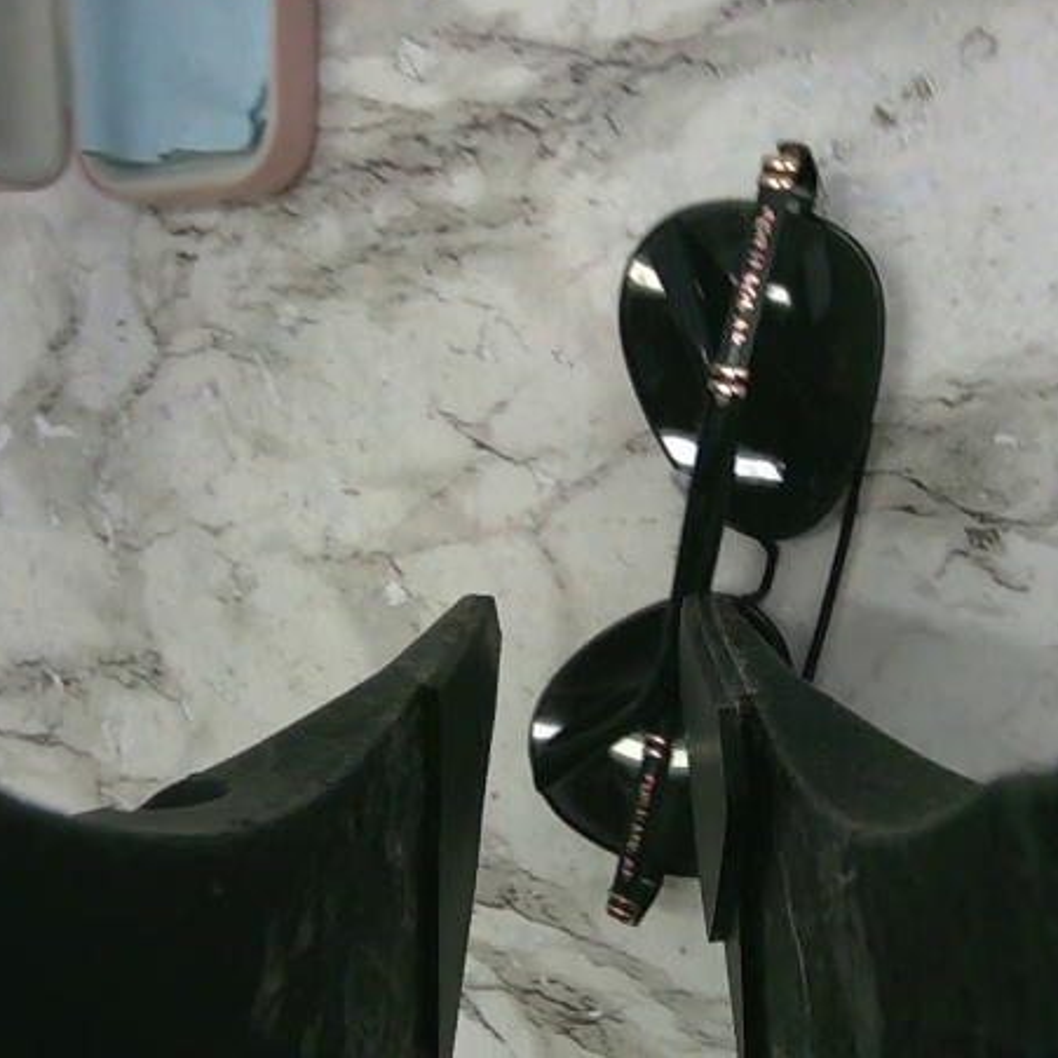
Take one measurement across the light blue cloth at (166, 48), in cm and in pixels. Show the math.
Physical span ≈ 5.0 cm
Edge pixels: (71, 48), (268, 48)
Apparent span = 268 − 71 = 197 px
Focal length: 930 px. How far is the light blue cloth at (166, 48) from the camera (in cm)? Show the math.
Distance from the camera = focal length × physical span / apparent span = 930 × 5.0 / 197 = 23.6 cm
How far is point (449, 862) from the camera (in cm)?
10.6
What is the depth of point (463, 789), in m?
0.114
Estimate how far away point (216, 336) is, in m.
0.239
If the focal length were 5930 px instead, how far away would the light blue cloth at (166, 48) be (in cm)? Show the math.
Distance from the camera = focal length × physical span / apparent span = 5930 × 5.0 / 197 = 150.5 cm
